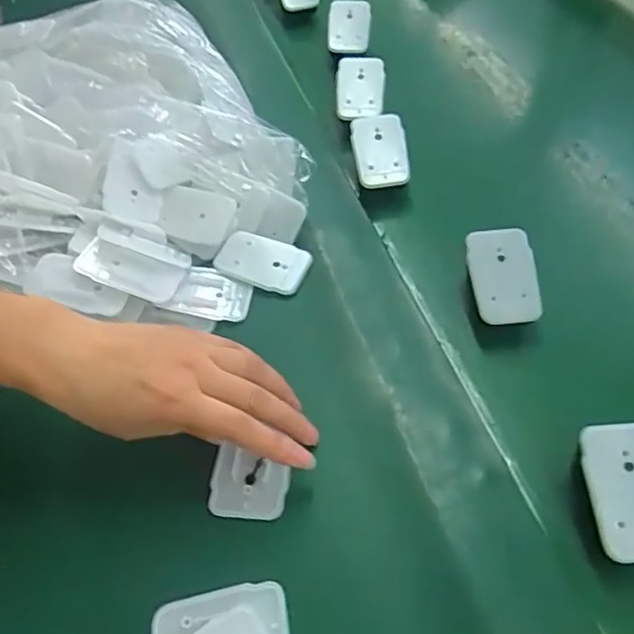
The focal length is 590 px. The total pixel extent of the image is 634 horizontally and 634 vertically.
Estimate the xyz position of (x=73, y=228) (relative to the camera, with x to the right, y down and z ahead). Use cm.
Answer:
(-18.4, -6.7, 44.5)

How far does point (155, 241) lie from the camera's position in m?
0.444

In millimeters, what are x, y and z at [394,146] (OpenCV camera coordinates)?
(65, -142, 489)

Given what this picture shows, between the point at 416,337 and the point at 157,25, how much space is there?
0.369m

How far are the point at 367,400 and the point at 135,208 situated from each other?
23.3 cm

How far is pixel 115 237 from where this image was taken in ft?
1.436

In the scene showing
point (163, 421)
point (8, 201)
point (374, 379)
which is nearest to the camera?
point (163, 421)

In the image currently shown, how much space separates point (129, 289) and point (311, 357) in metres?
0.137

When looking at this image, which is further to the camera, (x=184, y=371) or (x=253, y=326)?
(x=253, y=326)

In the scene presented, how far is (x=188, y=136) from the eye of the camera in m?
0.459

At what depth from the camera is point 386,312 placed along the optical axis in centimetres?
42.6

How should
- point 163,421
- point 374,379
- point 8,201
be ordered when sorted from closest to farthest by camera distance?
1. point 163,421
2. point 374,379
3. point 8,201

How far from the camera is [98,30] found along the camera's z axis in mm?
520

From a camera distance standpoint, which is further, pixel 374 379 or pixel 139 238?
pixel 139 238

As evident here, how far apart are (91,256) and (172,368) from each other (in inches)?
6.08

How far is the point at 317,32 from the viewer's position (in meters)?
0.674

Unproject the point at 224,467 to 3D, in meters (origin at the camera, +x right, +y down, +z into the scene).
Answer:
(-0.056, 0.092, 0.358)

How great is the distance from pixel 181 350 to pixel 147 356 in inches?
0.76

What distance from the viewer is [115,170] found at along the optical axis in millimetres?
459

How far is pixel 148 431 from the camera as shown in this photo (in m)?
0.328

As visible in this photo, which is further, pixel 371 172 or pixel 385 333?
pixel 371 172

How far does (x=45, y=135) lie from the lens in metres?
0.469

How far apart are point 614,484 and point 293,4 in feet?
1.962
